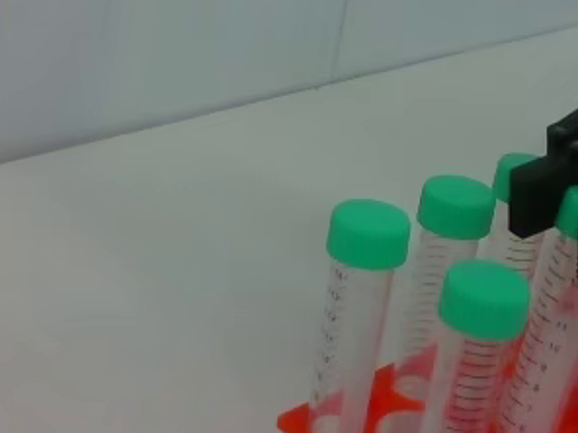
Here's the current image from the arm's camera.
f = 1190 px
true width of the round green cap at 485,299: 0.020 metres.
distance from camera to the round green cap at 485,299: 0.276 metres.
